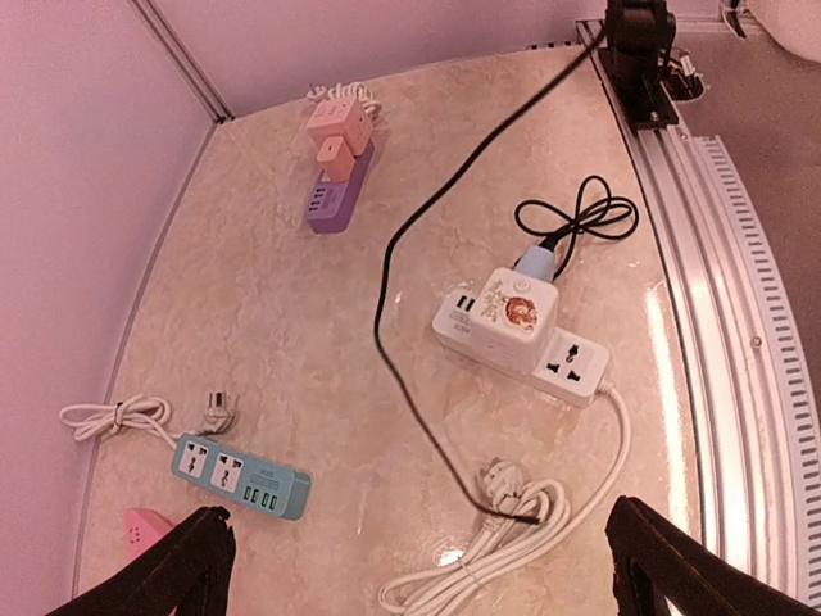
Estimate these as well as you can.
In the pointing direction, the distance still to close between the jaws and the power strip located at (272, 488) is 20.7 cm.
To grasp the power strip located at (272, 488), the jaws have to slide left.
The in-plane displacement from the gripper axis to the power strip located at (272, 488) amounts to 12.7 cm left and 22.6 cm down.
